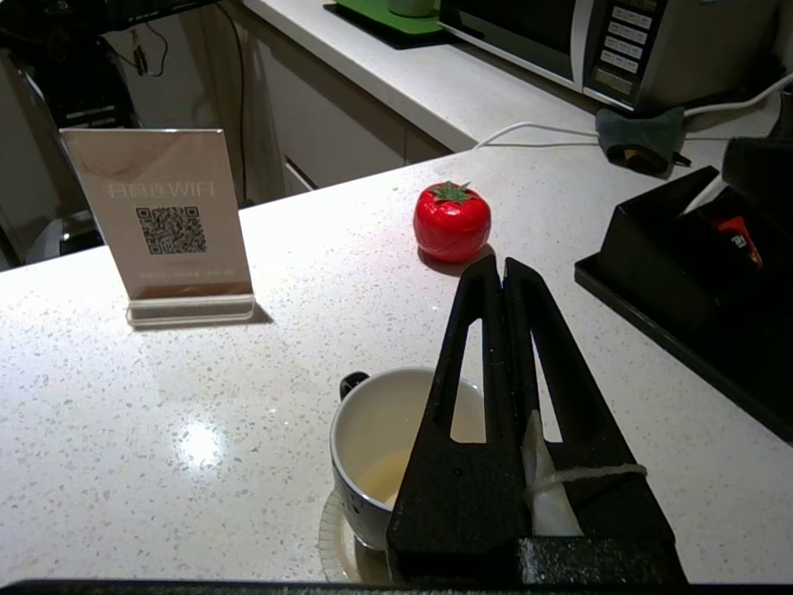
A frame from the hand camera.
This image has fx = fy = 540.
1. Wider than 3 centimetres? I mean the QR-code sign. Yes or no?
Yes.
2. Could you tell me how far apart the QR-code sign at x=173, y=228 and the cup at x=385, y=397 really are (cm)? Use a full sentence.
The segment joining the QR-code sign at x=173, y=228 and the cup at x=385, y=397 has a length of 23.4 centimetres.
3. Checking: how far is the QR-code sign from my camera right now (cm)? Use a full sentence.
The distance between the lens and the QR-code sign is 41.6 centimetres.
